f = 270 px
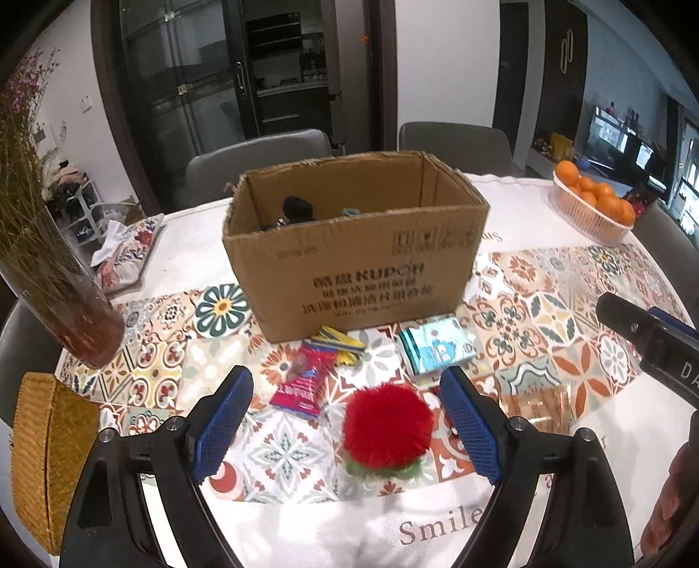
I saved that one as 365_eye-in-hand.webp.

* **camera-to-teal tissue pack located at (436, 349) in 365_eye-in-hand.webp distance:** 25.6 cm
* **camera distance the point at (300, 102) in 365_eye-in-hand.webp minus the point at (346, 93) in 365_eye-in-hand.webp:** 122.9 cm
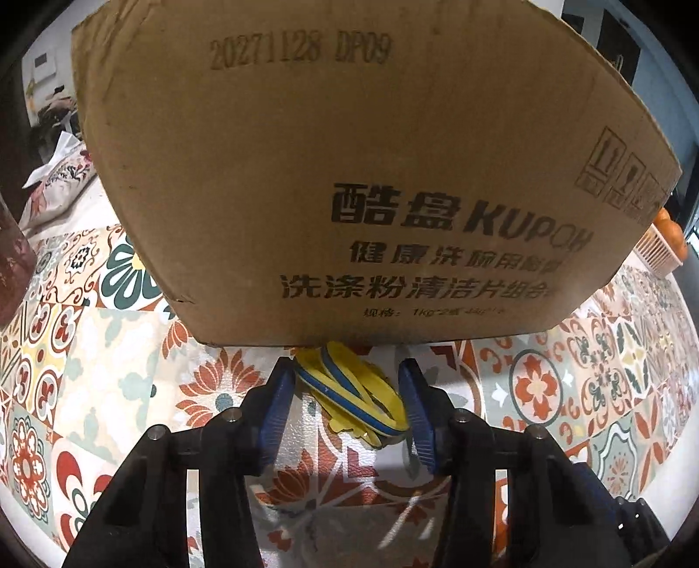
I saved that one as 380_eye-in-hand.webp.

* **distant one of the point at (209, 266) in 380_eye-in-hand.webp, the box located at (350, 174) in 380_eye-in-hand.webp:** the point at (209, 266) in 380_eye-in-hand.webp
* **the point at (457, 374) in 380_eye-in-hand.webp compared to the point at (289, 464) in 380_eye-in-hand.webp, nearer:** the point at (289, 464) in 380_eye-in-hand.webp
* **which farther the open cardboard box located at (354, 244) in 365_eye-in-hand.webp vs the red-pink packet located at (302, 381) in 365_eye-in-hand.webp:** the red-pink packet
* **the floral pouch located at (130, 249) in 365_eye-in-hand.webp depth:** 38.7 cm
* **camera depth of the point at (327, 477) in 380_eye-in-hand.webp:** 10.2 cm
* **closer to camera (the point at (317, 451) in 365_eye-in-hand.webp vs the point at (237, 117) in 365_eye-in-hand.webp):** the point at (317, 451) in 365_eye-in-hand.webp
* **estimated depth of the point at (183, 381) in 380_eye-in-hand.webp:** 11.9 cm
